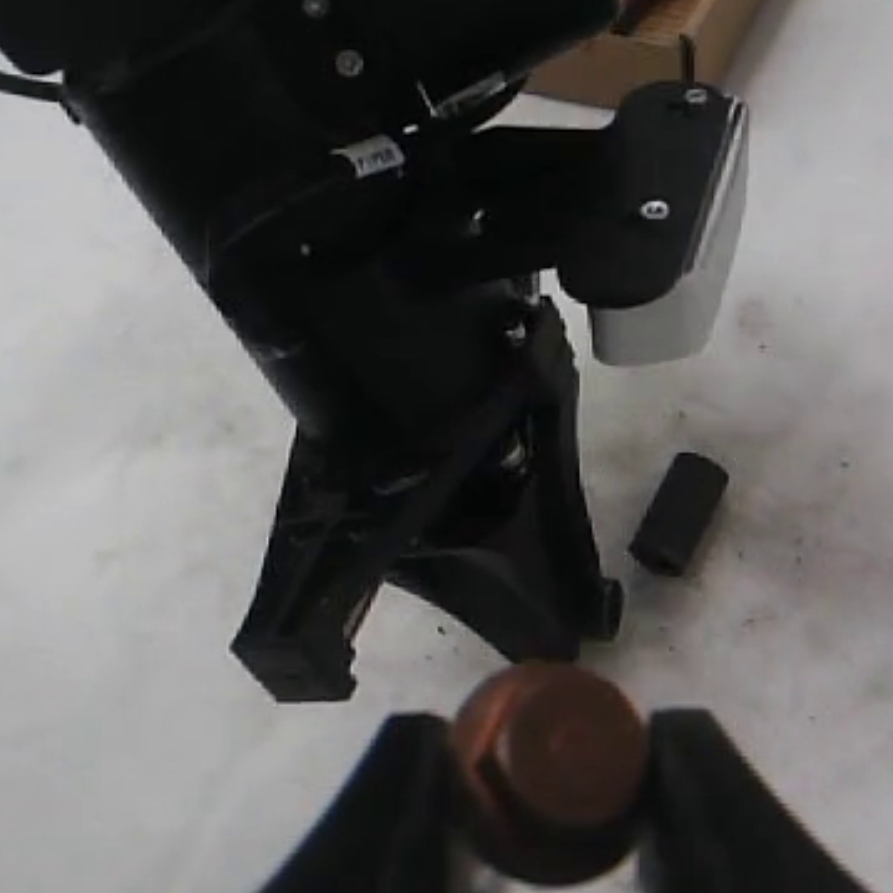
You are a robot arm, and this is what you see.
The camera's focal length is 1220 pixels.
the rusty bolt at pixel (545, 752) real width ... 0.017 meters
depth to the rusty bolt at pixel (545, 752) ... 0.106 meters
